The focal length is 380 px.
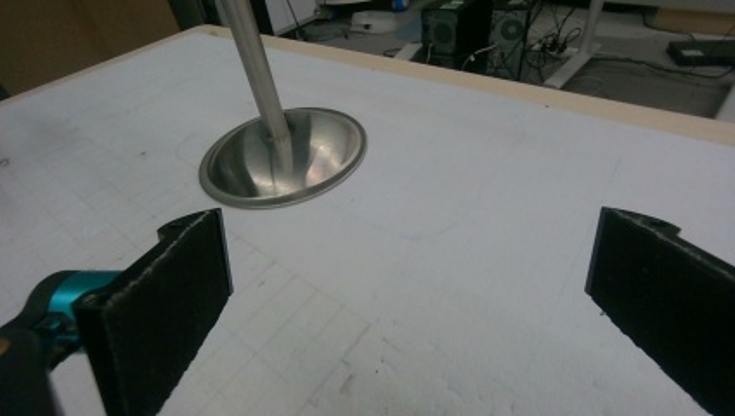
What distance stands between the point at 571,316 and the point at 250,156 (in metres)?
0.262

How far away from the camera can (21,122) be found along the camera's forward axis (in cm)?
45.2

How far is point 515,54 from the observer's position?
1.589 meters

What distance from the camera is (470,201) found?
0.260 metres

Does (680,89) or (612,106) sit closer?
(612,106)

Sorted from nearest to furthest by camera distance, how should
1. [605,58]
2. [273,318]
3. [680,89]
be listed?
[273,318] < [680,89] < [605,58]

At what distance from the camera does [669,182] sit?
25.1cm

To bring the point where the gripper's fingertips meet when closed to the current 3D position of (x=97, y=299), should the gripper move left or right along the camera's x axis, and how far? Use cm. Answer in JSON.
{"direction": "left", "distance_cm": 4.8}

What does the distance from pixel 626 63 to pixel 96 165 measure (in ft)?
7.012

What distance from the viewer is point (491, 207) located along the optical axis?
254 mm

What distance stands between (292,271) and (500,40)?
1.639m

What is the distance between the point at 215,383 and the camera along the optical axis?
0.186m

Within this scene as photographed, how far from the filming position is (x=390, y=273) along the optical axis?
0.734 ft

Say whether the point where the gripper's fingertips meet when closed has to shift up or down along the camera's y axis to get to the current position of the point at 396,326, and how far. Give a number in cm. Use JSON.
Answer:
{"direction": "down", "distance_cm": 5.6}

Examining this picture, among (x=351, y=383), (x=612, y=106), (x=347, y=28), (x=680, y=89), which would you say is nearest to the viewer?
(x=351, y=383)

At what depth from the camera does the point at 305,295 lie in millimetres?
219

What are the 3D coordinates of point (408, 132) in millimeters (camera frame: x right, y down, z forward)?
(36, -66, 332)

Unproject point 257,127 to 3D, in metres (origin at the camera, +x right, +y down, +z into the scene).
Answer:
(-0.104, -0.076, 0.356)

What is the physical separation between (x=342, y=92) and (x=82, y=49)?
1710mm

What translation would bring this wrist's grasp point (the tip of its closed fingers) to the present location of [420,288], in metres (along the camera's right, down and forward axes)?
(0.021, 0.039, 0.101)

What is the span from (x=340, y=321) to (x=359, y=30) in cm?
270.4

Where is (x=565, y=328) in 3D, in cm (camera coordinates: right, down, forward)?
(9.9, 6.0, 18.6)

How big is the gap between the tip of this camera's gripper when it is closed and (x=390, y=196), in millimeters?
162

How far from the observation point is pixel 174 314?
2.72 inches

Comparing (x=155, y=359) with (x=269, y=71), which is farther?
(x=269, y=71)

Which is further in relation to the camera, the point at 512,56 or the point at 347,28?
the point at 347,28

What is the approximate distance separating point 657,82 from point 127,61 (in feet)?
6.349
